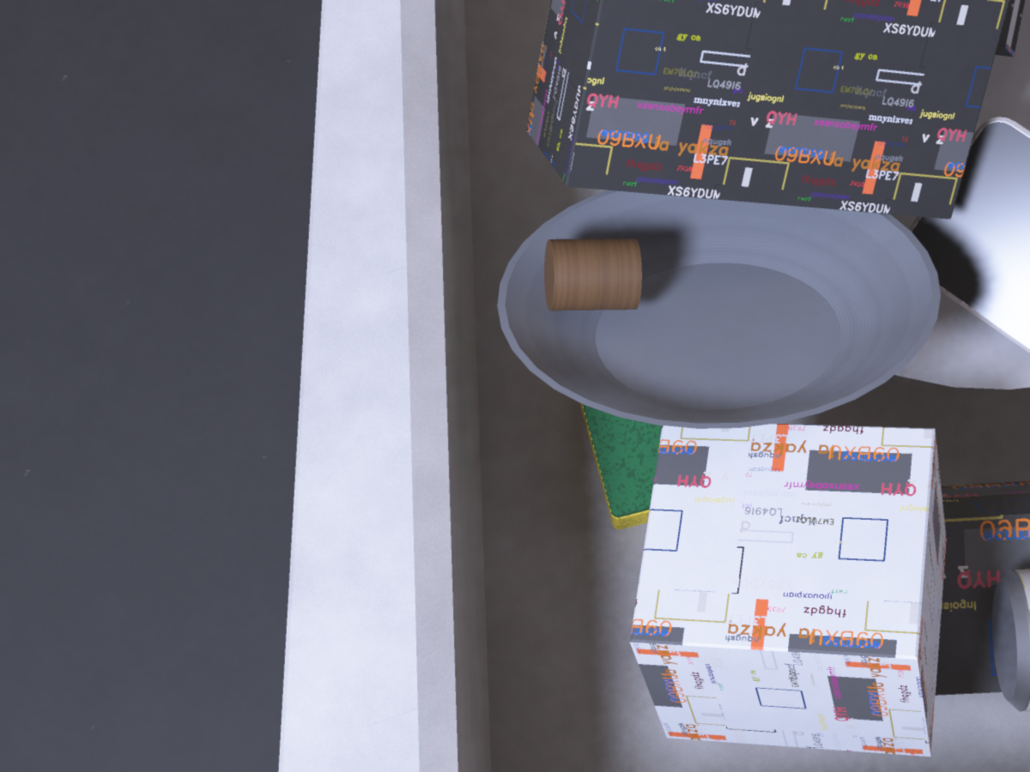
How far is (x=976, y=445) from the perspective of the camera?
94.8 centimetres

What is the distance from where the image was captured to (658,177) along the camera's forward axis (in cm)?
82.9

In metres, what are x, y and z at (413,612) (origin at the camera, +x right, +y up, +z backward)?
(-0.044, -0.098, -0.944)

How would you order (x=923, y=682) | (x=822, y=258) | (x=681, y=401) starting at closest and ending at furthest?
(x=923, y=682) < (x=681, y=401) < (x=822, y=258)

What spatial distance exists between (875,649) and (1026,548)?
0.144 meters

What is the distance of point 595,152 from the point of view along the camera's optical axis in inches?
32.20

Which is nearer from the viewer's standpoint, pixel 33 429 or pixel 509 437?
pixel 509 437

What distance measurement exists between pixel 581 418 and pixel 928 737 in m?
0.249

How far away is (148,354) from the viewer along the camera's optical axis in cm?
181.0

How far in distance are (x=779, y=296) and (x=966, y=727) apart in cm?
20.4

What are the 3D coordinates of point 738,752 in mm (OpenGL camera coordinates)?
(94, -154, -914)

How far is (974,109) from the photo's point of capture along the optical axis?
84.8 cm

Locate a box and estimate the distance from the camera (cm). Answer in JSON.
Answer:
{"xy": [794, 587], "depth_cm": 74.3}

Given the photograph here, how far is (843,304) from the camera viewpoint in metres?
0.850

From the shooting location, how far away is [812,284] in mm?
864

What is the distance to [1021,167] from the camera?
2.878 feet

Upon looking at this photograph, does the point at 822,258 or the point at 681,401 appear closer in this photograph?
the point at 681,401

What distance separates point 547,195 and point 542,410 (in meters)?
0.103
